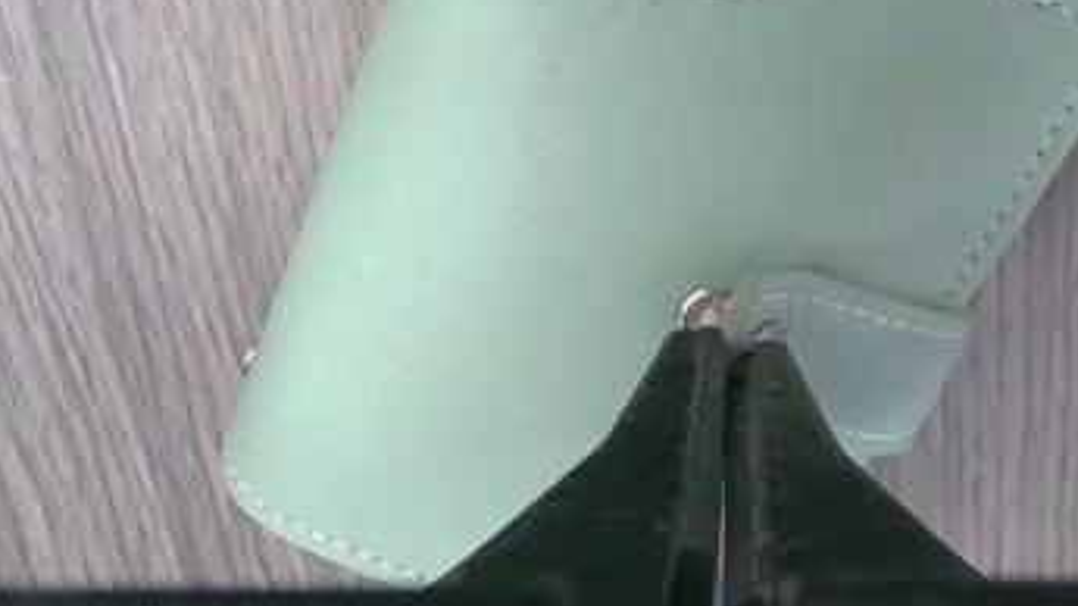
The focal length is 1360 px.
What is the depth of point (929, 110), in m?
0.15
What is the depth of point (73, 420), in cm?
18.7
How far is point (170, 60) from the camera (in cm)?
16.5
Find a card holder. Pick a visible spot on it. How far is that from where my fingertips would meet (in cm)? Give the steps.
Where the fingertips would meet: at (718, 362), depth ≈ 14.9 cm
Card holder: at (629, 142), depth ≈ 14.9 cm
Forward = object depth − fingertip depth = 14.9 − 14.9 = 0.0 cm
Right of the fingertips ≈ -1.0 cm
Down from the fingertips ≈ -2.4 cm
Total distance = √(forward² + right² + down²) = √(0.0² + (-1.0)² + (-2.4)²) = 2.6 cm
